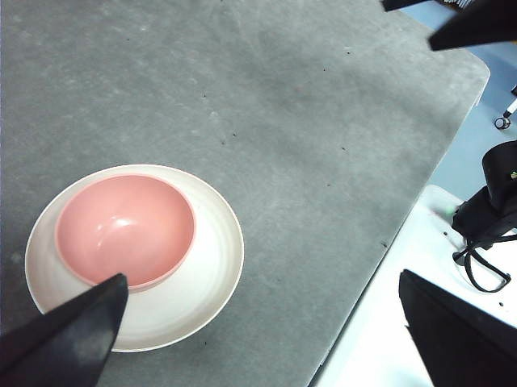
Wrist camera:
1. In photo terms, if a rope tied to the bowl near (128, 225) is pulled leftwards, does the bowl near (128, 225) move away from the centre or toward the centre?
away from the centre
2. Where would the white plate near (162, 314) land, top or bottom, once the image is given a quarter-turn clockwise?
top
